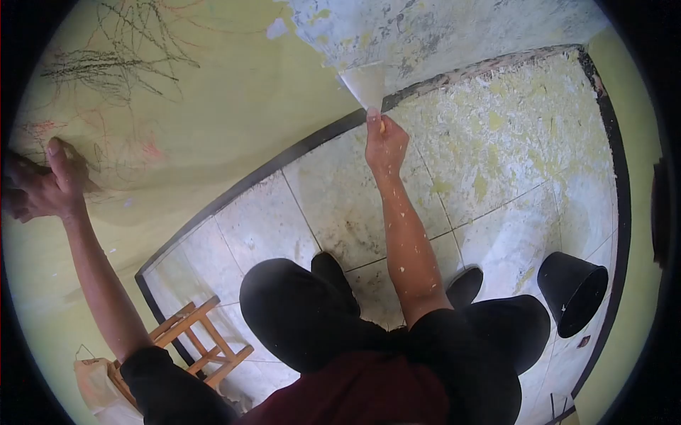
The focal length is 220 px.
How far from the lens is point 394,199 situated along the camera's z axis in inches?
13.85

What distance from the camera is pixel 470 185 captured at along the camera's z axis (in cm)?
51.4

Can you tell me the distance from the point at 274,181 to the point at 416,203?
0.448 meters

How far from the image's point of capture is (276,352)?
32.9cm

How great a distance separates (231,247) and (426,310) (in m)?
0.769

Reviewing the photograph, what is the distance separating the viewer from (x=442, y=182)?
1.773ft

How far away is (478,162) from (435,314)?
17.75 inches

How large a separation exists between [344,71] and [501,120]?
48.5 cm

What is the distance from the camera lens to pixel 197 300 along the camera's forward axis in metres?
1.027

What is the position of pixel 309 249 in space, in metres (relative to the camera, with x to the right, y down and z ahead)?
(-0.086, 0.119, 0.696)

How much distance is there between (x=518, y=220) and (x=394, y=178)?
47.2 centimetres

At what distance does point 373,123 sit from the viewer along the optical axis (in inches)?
12.71

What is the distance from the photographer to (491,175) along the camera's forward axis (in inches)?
19.17

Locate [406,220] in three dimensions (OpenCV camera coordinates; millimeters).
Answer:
(116, 12, 349)

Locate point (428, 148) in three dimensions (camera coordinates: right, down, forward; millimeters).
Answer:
(248, -175, 532)

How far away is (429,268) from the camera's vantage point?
33.5cm

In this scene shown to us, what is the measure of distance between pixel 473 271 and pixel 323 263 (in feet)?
1.534

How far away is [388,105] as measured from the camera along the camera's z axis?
0.506 metres
